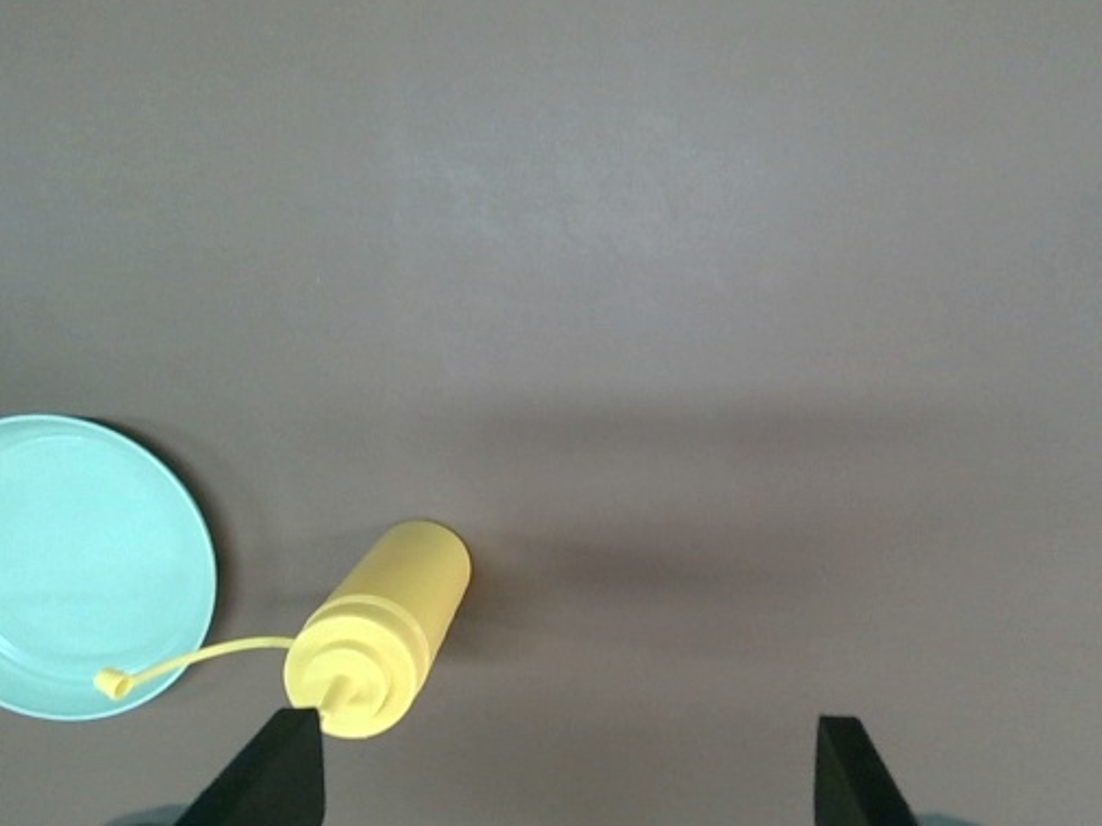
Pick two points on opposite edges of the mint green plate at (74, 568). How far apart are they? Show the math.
Real size ≈ 19.8 cm
Edge pixels: (74, 418), (74, 718)
Size in pixels = 718 − 418 = 300 px
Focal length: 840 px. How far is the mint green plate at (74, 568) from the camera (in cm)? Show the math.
Distance = focal length × real size ÷ size in pixels = 840 × 19.8 ÷ 300 = 55.4 cm
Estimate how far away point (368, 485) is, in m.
0.539
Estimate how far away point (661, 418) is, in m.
0.533
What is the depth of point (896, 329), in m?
0.525
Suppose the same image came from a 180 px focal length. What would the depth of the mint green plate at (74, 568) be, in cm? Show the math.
Distance = focal length × real size ÷ size in pixels = 180 × 19.8 ÷ 300 = 11.9 cm
